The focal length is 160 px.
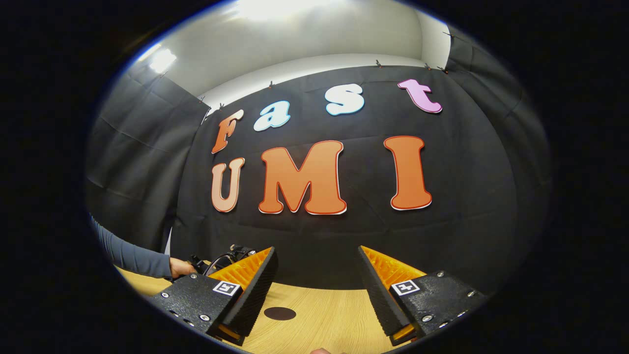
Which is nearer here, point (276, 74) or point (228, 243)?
point (228, 243)

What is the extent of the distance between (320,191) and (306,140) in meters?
0.249

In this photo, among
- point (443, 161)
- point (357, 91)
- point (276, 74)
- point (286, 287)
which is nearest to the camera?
point (443, 161)

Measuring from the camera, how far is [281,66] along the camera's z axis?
129.3 centimetres

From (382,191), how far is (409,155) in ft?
0.574

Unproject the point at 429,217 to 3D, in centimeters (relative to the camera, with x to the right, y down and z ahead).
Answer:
(36.7, 13.3, 40.6)

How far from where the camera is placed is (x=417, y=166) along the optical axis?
447 millimetres

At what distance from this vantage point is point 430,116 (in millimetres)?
456

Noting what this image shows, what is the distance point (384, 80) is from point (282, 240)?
95.2 cm

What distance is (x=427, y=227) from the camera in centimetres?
40.1

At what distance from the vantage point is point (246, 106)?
876mm

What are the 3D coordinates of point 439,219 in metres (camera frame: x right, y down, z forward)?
(0.405, 0.140, 0.390)

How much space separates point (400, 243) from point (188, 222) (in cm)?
114.0

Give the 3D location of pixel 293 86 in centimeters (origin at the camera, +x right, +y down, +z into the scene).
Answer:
(-14.5, -66.3, 79.1)

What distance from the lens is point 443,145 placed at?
1.386 ft

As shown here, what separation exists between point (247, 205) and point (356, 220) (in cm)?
46.5

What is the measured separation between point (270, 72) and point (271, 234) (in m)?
1.837

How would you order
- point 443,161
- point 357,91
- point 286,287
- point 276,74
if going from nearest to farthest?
point 443,161
point 286,287
point 357,91
point 276,74

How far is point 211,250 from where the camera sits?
68.2cm

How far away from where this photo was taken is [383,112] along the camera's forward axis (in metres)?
0.538

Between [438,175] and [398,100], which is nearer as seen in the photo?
[438,175]

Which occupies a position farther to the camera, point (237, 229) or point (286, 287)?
point (237, 229)

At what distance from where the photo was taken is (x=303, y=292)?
1.564 ft
